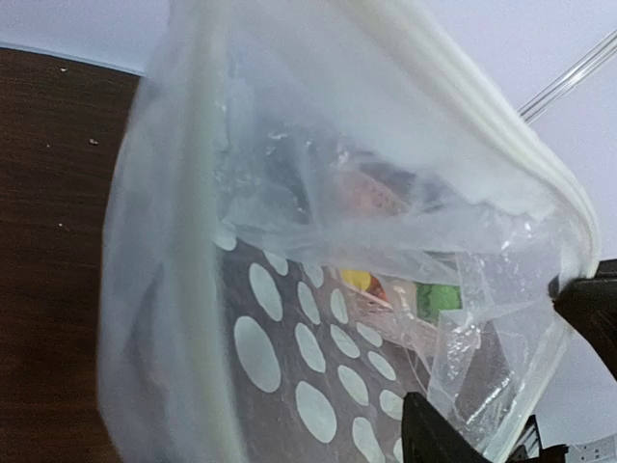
Query: depth from camera for point (79, 161)
[A] 58 centimeters [B] 29 centimeters
Result: B
Query: Need depth of point (54, 98) from the camera.
[A] 61 centimeters [B] 30 centimeters [C] 7 centimeters [D] 15 centimeters
Result: B
Query: Please estimate how far point (79, 103) lies from point (79, 161).
[A] 6 centimeters [B] 11 centimeters
Result: B
Query: Checking: how far is point (453, 17) from my camera right now?
[A] 46 centimeters [B] 24 centimeters
Result: A
Query: Which object has the greater depth, point (114, 347) or point (79, 103)?
[A] point (79, 103) [B] point (114, 347)
Result: A
